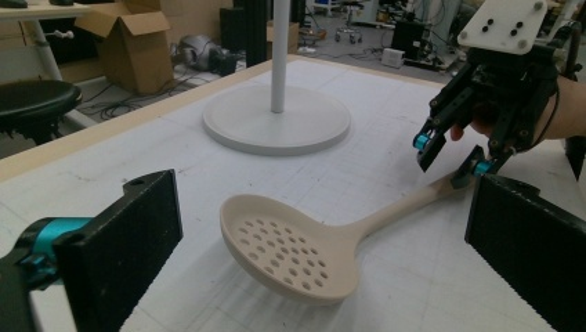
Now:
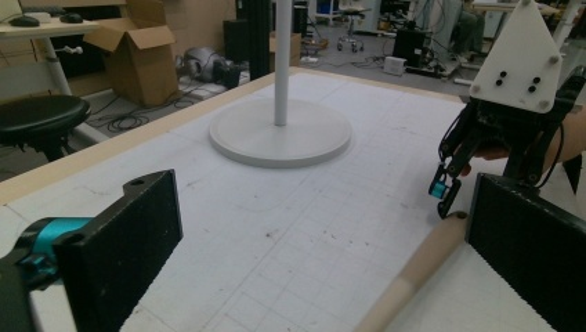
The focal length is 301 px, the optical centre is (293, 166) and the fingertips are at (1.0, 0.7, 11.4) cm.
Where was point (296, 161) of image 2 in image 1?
[293, 148]
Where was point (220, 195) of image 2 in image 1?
[213, 183]
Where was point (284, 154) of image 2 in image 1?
[280, 141]
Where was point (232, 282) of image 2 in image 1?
[225, 274]
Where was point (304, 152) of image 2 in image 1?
[302, 140]
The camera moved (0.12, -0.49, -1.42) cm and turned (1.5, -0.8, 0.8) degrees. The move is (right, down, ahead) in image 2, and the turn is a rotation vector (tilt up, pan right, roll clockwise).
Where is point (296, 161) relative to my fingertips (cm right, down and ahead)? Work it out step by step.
Match in image 1: (293, 148)
Lens distortion: small
Corrected for the turn = (293, 148) rotated by (-1.5, 0.8, -0.8) degrees = (297, 156)
Parallax in y = 156 − 161 = -5 px, too small to triangulate
Depth by eye ≈ 36.7 cm
Right of the camera = (x − centre x) × depth / focal length = (296 − 293) × 36.7 / 301 = 0.4 cm
Down from the camera = (y − centre y) × depth / focal length = (161 − 166) × 36.7 / 301 = -0.6 cm
Offset = (right, down, depth) − fingertips = (0.4, -0.6, 36.7) − (1.0, 0.7, 11.4) = (-0.6, -1.3, 25.3) cm
Is that point where the fingertips would close? no
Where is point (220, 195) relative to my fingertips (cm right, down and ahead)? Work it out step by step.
Match in image 1: (213, 183)
Lens distortion: small
Corrected for the turn = (213, 183) rotated by (-1.5, 0.8, -0.8) degrees = (218, 192)
Parallax in y = 192 − 195 = -3 px, too small to triangulate
Depth by eye ≈ 32.0 cm
Right of the camera = (x − centre x) × depth / focal length = (220 − 293) × 32.0 / 301 = -7.8 cm
Down from the camera = (y − centre y) × depth / focal length = (195 − 166) × 32.0 / 301 = 3.1 cm
Offset = (right, down, depth) − fingertips = (-7.8, 3.1, 32.0) − (1.0, 0.7, 11.4) = (-8.8, 2.4, 20.6) cm
Is that point where the fingertips would close? no
